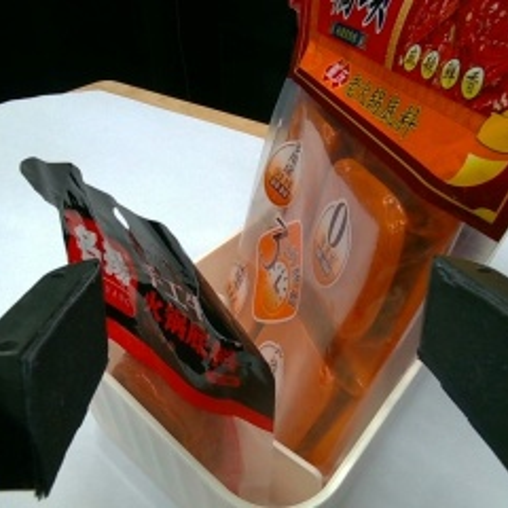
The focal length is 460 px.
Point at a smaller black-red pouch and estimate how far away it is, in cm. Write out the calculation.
Position in the image: (164, 307)
Edges: (50, 163), (238, 417)
Size in the image = sqrt((238 - 50)**2 + (417 - 163)**2) = 316 px
Actual size ~ 10.3 cm
Distance from the camera = focal length * actual size / size in the image = 460 * 10.3 / 316 = 15.0 cm
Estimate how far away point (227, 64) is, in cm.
165.7
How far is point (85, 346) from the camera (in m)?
0.084
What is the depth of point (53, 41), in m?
1.363
